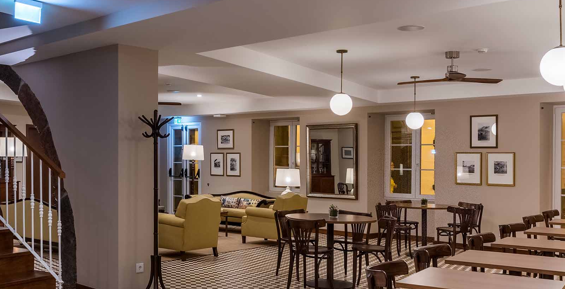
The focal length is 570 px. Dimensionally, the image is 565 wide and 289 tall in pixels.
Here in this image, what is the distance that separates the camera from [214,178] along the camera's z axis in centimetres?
1286

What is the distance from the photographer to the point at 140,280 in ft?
18.2

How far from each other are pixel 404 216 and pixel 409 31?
15.8ft

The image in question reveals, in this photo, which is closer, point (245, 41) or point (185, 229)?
point (245, 41)

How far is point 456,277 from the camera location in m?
3.49

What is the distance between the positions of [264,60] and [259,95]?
13.1 feet

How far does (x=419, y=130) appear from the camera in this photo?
11.1 metres

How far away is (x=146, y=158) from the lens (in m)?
5.66

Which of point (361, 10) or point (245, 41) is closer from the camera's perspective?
point (361, 10)

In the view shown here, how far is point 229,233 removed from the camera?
38.5 ft

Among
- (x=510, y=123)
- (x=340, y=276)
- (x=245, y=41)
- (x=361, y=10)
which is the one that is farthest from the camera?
(x=510, y=123)

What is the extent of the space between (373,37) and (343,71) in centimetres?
223

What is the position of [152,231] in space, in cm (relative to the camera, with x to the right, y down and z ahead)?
(-134, 89, 571)

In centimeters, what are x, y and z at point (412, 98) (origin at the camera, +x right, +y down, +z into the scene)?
(223, -80, 1044)

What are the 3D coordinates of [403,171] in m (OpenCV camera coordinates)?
(2.26, 0.53, 11.29)

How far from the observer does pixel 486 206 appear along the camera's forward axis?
1004 cm

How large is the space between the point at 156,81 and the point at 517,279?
371cm

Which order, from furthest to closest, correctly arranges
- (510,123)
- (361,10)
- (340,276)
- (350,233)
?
(350,233) → (510,123) → (340,276) → (361,10)

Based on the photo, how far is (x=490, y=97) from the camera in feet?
31.8

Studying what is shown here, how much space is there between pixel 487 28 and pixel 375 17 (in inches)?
74.7

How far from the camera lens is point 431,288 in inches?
126

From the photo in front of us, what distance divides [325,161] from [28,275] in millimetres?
7522

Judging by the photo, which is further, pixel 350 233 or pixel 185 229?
pixel 350 233
